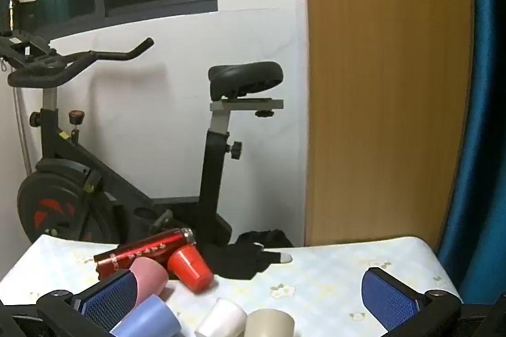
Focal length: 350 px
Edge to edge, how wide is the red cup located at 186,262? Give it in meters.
around 0.060 meters

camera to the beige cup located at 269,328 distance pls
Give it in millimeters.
around 457 millimeters

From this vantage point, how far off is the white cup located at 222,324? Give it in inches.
around 19.0 inches

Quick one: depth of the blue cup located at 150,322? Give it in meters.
around 0.473 meters

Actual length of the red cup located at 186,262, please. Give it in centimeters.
around 9.0 centimeters

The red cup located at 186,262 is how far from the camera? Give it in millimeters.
around 611 millimeters

